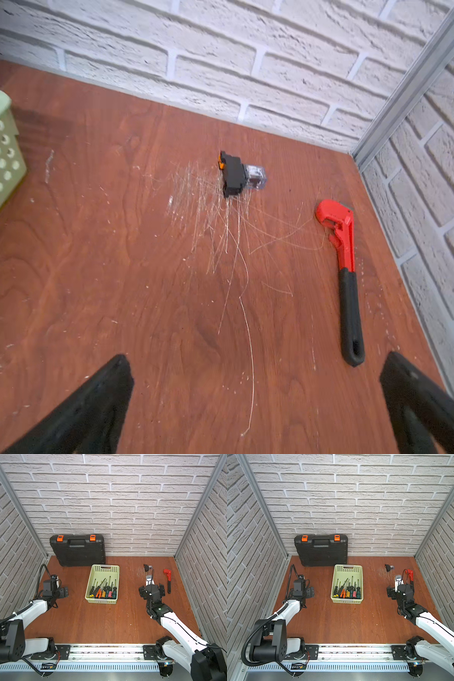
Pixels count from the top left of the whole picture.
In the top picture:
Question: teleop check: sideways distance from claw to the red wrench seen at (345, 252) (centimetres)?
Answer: Right 11.7 cm

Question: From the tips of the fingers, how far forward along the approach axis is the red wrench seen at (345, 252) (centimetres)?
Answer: About 24.8 cm

